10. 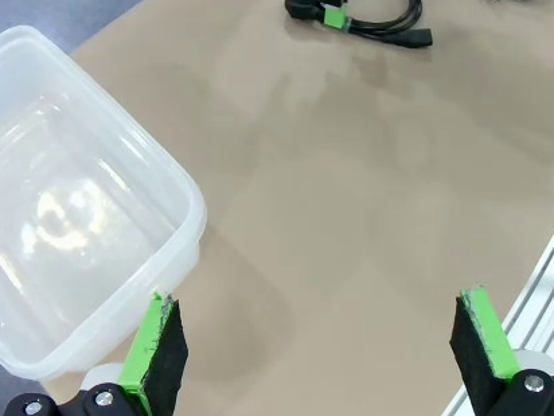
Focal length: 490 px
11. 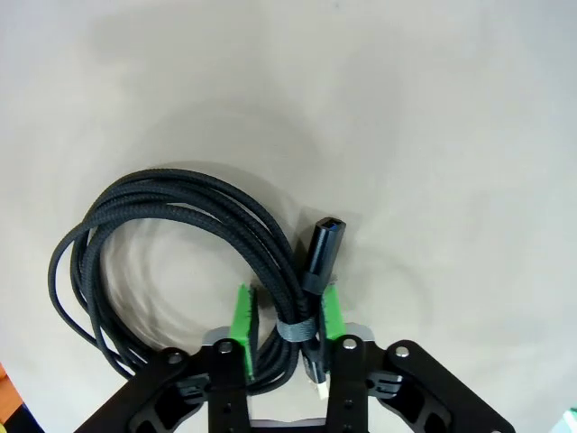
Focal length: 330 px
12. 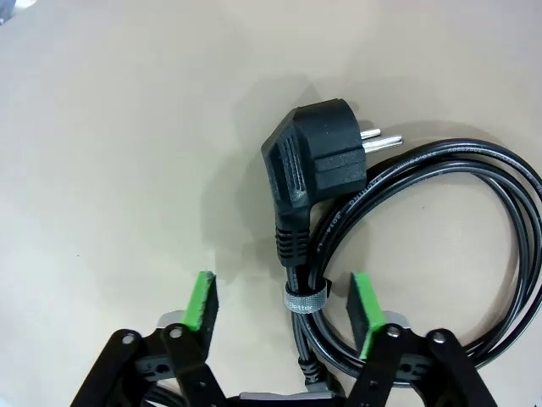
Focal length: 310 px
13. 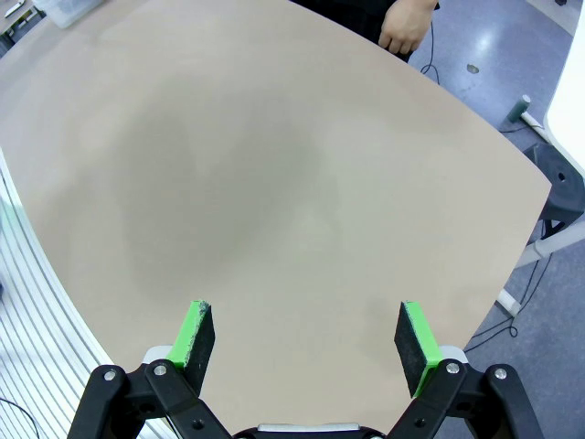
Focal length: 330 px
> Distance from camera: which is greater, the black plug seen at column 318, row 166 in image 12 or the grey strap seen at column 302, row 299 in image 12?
The grey strap
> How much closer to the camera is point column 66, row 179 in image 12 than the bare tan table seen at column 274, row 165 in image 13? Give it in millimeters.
259mm
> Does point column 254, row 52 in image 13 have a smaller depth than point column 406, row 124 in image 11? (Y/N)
N
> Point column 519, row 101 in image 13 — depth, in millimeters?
1329mm
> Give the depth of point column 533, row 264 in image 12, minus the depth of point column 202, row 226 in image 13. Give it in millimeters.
-263mm
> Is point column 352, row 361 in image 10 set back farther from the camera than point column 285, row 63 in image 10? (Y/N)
N
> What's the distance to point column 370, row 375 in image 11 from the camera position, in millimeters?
94mm
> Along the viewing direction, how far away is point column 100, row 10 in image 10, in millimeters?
1854mm
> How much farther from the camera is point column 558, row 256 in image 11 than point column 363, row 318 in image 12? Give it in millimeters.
25mm
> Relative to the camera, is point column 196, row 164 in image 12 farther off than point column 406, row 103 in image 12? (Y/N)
Y
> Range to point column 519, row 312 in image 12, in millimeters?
135mm
